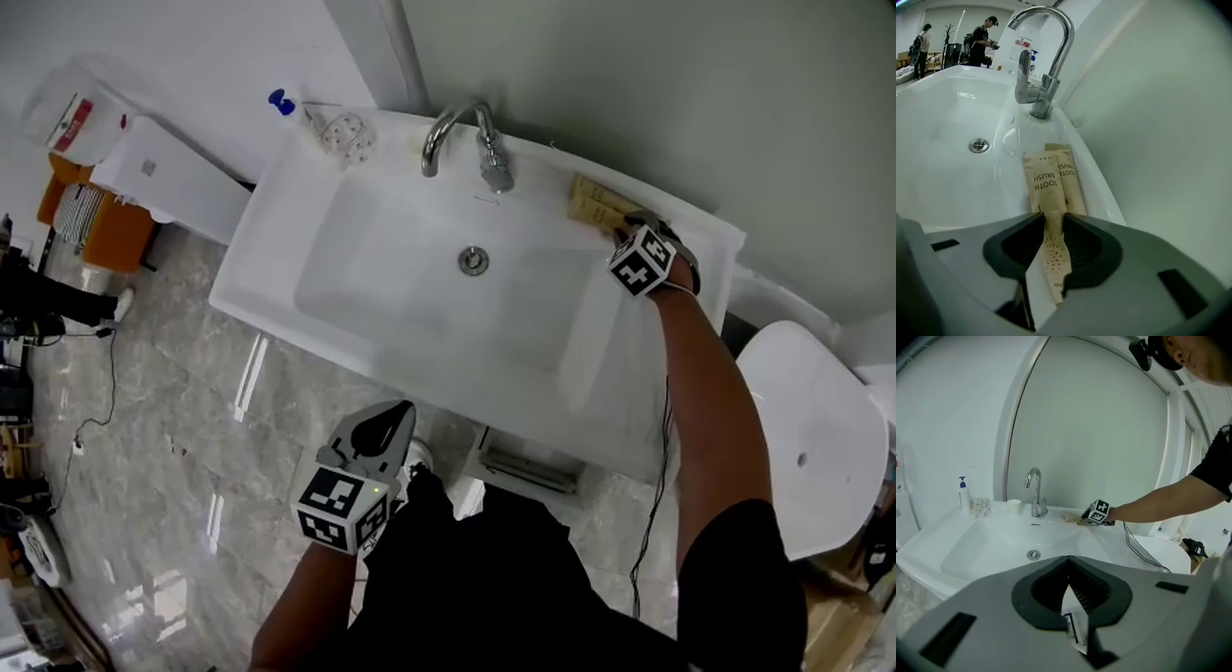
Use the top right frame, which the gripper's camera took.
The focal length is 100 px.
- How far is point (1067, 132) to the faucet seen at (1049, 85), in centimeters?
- It comes to 11.6 centimeters.
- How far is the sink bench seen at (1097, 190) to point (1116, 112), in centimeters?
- It comes to 27.1 centimeters.
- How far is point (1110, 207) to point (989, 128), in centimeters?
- It comes to 43.9 centimeters.
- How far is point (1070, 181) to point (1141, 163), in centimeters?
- It comes to 21.1 centimeters.
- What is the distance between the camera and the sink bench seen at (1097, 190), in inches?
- Depth: 5.7 inches.
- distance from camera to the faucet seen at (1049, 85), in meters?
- Looks like 0.181 meters.
